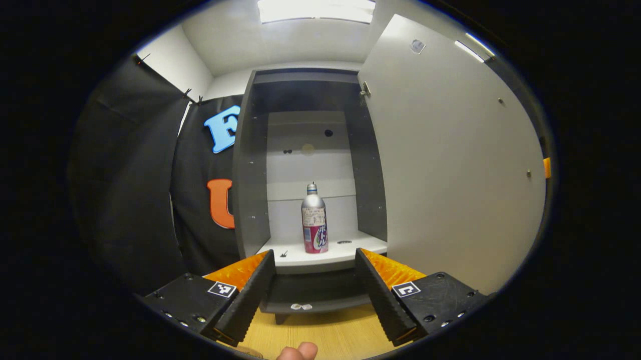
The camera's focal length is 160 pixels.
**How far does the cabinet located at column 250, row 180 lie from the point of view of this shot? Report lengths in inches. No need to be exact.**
16 inches.

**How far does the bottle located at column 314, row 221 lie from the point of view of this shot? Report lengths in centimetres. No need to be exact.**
37 centimetres.

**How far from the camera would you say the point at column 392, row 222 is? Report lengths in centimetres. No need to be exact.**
34 centimetres.

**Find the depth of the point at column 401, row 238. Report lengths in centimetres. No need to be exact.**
30 centimetres.

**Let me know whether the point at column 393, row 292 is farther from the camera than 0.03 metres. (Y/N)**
Y.

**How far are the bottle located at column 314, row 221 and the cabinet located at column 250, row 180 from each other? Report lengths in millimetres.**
207 millimetres.

